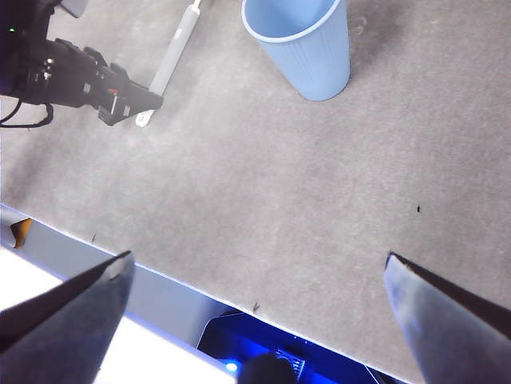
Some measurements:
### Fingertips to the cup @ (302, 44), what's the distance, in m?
0.19 m.

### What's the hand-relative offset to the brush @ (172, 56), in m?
Left by 0.11 m, up by 0.07 m, forward by 0.37 m.

